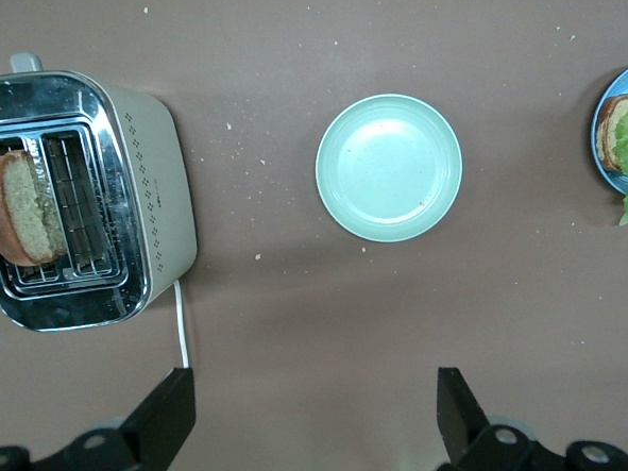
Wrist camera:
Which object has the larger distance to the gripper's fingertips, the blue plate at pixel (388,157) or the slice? blue plate
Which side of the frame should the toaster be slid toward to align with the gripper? right
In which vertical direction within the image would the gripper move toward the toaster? up
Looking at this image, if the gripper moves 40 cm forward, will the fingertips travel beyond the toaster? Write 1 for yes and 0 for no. 1
